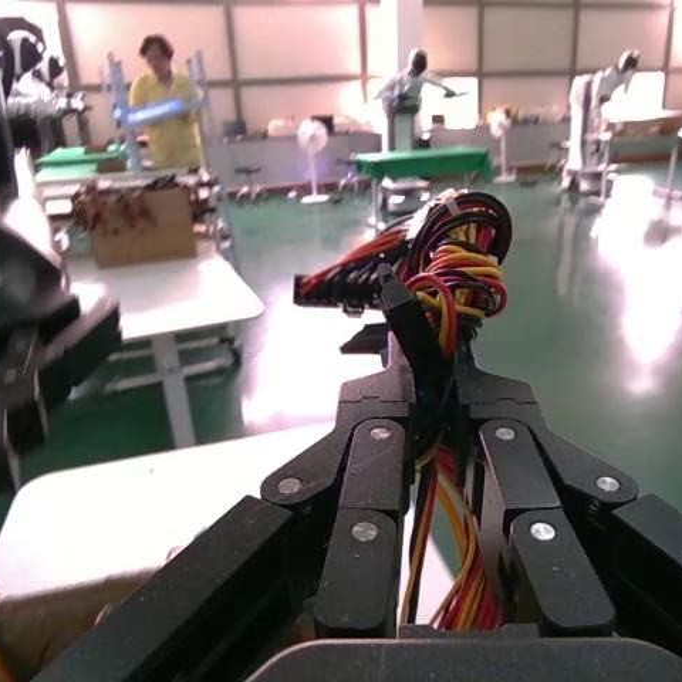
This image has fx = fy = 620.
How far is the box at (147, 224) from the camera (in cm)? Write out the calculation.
True size: about 38.7 cm
Edge pixels: (87, 231), (192, 220)
Size in the image = sqrt((192 - 87)^2 + (231 - 220)^2) = 106 px
Depth = focal length * true size / size in the image = 620 * 38.7 / 106 = 226.4 cm
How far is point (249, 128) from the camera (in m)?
6.458
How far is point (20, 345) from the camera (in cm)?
29.9
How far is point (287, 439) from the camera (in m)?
1.092
